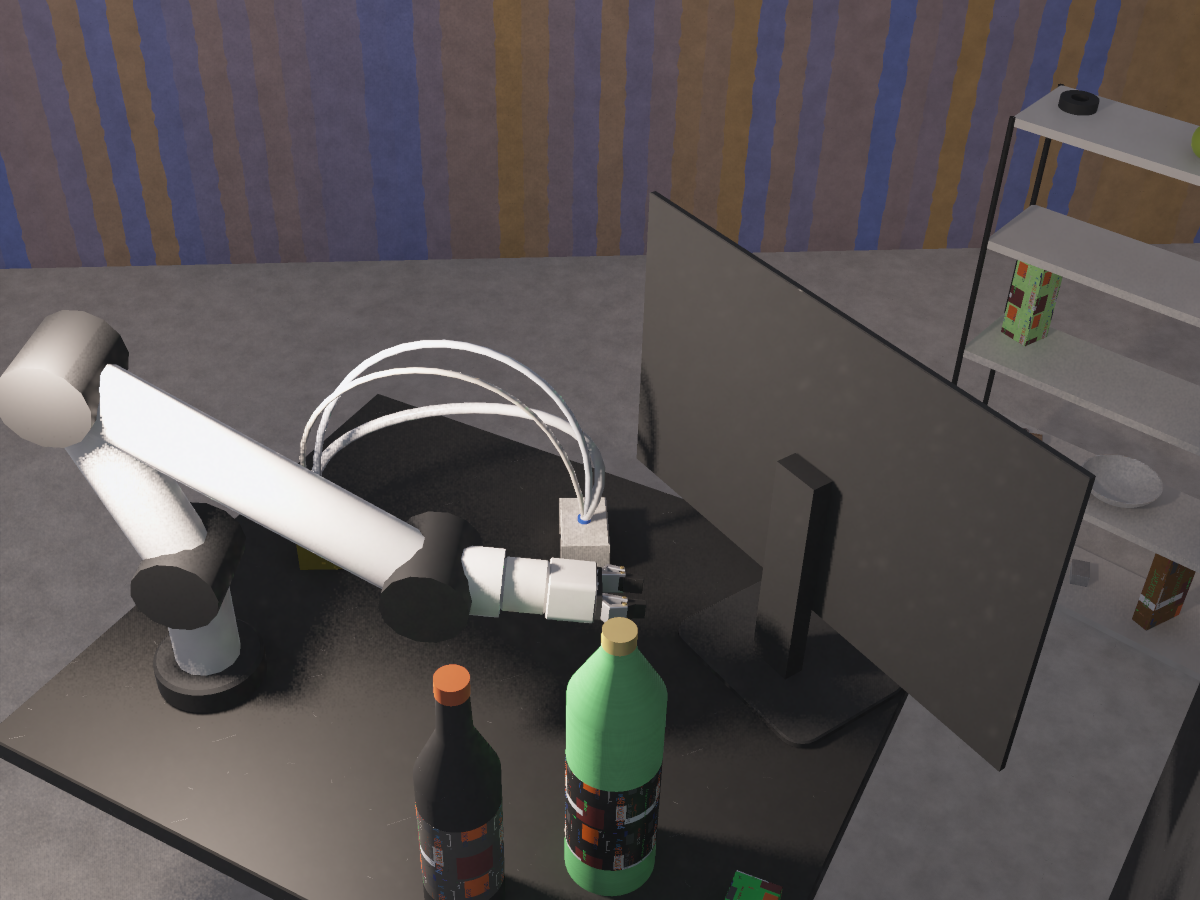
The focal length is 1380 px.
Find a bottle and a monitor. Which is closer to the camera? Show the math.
Bottle: pixel (613, 764), depth ≈ 118.7 cm
Monitor: pixel (846, 502), depth ≈ 135.7 cm
Compare the depths: 118.7 < 135.7
Answer: bottle
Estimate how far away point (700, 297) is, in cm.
144.4
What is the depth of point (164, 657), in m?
1.486
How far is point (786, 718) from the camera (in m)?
1.471
